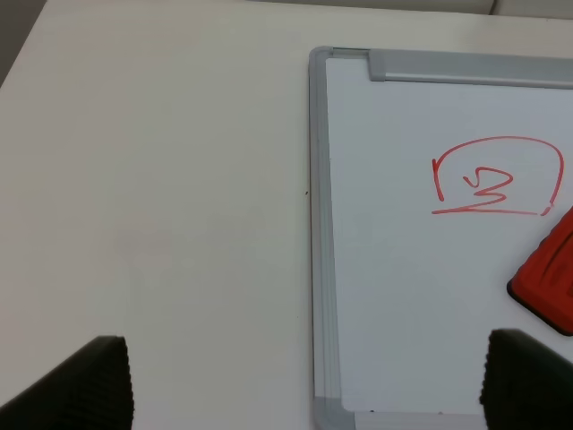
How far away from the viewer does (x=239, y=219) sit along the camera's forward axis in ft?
1.462

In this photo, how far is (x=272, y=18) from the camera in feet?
2.062

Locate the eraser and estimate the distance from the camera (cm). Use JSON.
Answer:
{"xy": [549, 279], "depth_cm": 40.3}

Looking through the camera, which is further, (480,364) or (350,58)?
(350,58)

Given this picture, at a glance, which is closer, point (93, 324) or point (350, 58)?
point (93, 324)

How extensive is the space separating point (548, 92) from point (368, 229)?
10.60 inches

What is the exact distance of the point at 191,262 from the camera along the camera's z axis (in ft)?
1.367

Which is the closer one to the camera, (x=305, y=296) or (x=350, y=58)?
(x=305, y=296)

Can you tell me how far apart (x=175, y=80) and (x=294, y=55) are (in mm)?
130

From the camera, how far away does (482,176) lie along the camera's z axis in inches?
19.25

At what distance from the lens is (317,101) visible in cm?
53.6

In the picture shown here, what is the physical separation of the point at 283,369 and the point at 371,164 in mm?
210

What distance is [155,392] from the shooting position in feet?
1.156

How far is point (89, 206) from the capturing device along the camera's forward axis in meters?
0.446

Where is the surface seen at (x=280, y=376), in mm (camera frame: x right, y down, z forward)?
(-3, 109, 363)

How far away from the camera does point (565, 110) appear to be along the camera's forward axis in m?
0.546

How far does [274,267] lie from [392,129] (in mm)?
195

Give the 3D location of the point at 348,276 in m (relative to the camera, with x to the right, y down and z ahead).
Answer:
(0.048, 0.049, 0.415)
